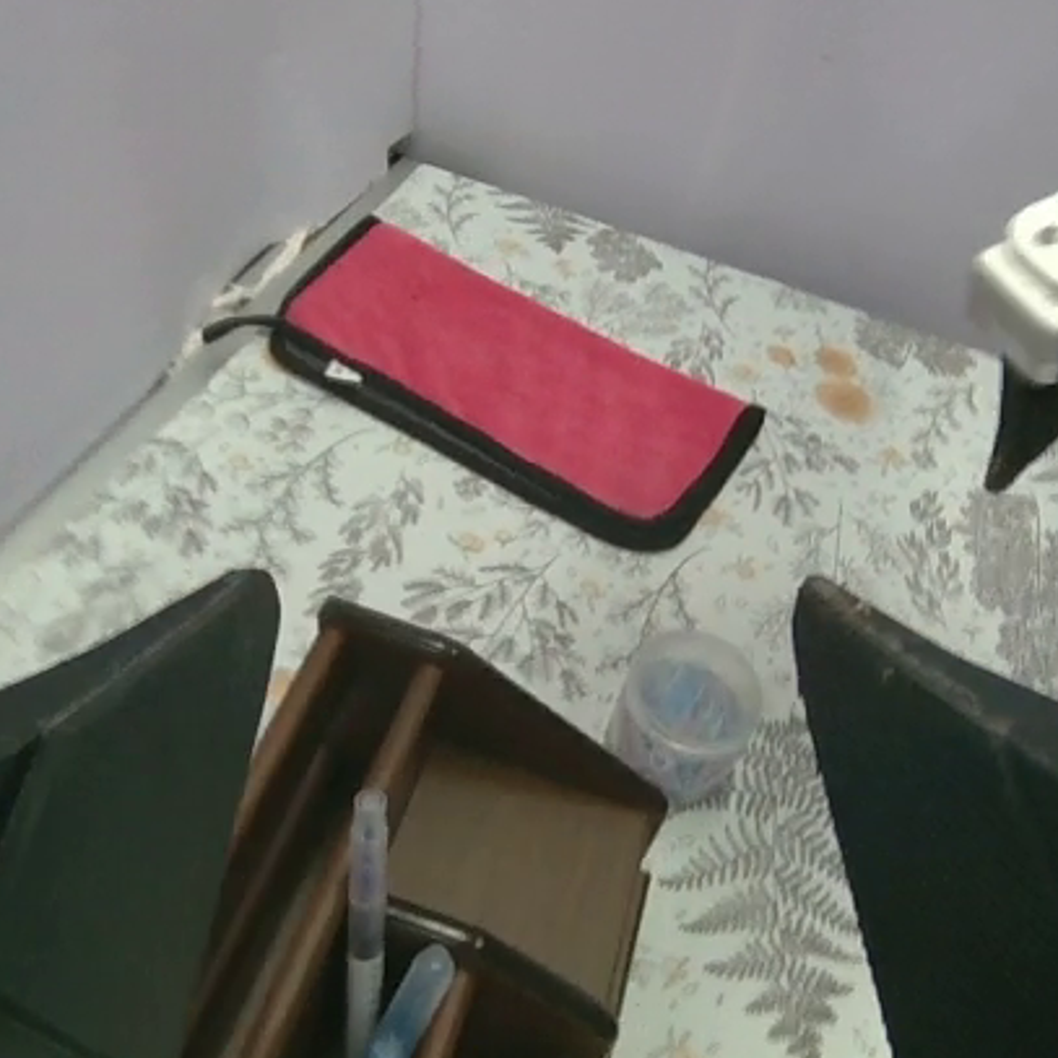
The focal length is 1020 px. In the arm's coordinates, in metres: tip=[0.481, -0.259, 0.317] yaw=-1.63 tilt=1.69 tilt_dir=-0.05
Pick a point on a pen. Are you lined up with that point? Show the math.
Pen: pixel (367, 833)
Going straight down, the gripper lands at: (435, 1030)
Error right in the image ≈ -0.023 m
Error up in the image ≈ 0.036 m
Image right, in the arm's axes = (cos(yaw), sin(yaw)) = (cos(-1.63), sin(-1.63)) = (-0.059, -0.998)
Image up, in the arm's axes = (-sin(yaw), cos(yaw)) = (0.998, -0.059)
Move = error right × image right + error up × image up = -0.023 × (-0.059, -0.998) + 0.036 × (0.998, -0.059) = (0.037, 0.021) m
Target = tip + move = (0.481, -0.259) + (0.037, 0.021) = (0.518, -0.238) m
Distance to move = √(0.037² + 0.021²) = 0.043 m
Lined up (within 0.02 m)? 0.043 ≥ 0.02, so no
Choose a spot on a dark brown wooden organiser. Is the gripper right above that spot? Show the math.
Dark brown wooden organiser: pixel (523, 827)
Going straight down, the gripper lands at: (435, 1030)
Error right in the image ≈ 0.026 m
Error up in the image ≈ 0.071 m
Image right, in the arm's axes = (cos(yaw), sin(yaw)) = (cos(-1.63), sin(-1.63)) = (-0.059, -0.998)
Image up, in the arm's axes = (-sin(yaw), cos(yaw)) = (0.998, -0.059)
Move = error right × image right + error up × image up = 0.026 × (-0.059, -0.998) + 0.071 × (0.998, -0.059) = (0.069, -0.030) m
Target = tip + move = (0.481, -0.259) + (0.069, -0.030) = (0.550, -0.289) m
Distance to move = √(0.069² + (-0.030)²) = 0.075 m
Lined up (within 0.02 m)? 0.075 ≥ 0.02, so no
